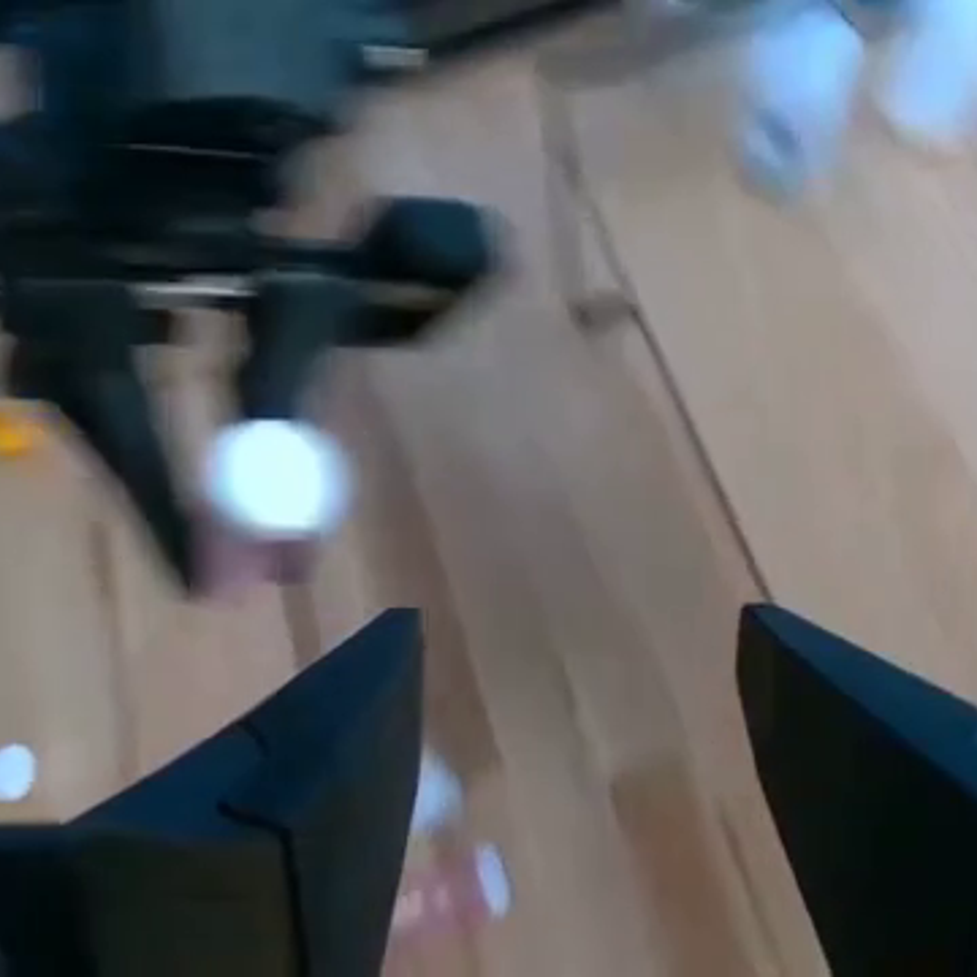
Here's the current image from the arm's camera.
Prompt: how much further does the gripper need to advance to be level with the white bottle at (804, 50)
I need it in cm.
Response: 23.6 centimetres

Prompt: Gripper pointing at the white cap at (286, 460) with under 3 centimetres of offset from its axis?
Response: nope

Prompt: Would moving the gripper 20 centimetres in its pointing direction leave it still before the white cap at (286, 460)?
Response: nope

Prompt: Relative to where the hand is now, is the white bottle at (804, 50) left or right?
Response: right

